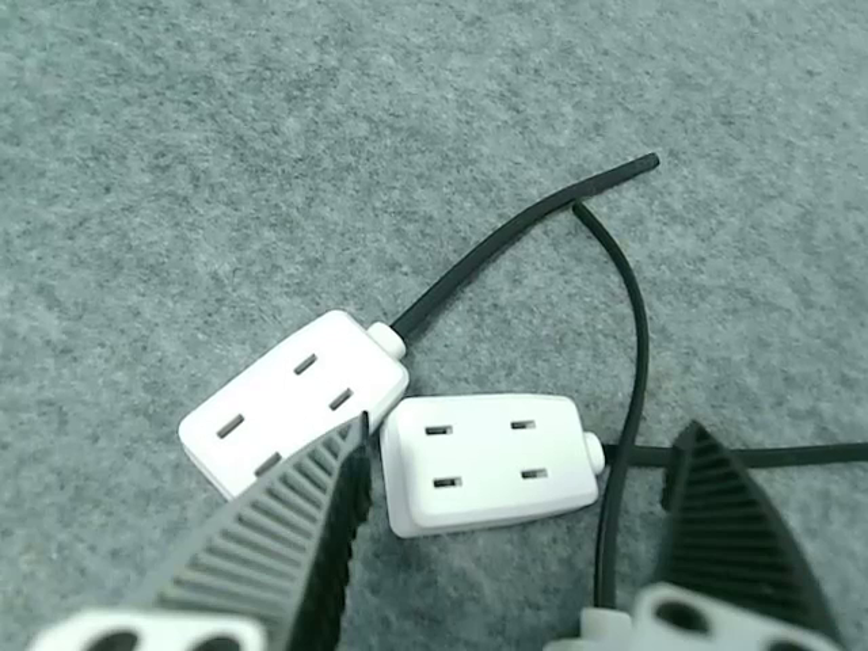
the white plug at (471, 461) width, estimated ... 30 mm.
